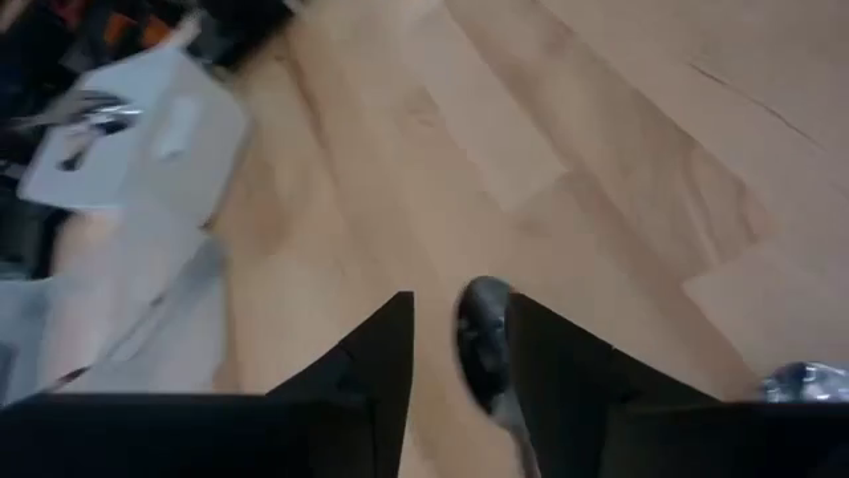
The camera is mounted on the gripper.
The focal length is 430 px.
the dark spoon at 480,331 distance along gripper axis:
7.0 cm
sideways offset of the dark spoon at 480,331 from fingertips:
right by 1.3 cm
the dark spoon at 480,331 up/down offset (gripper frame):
down by 4.7 cm
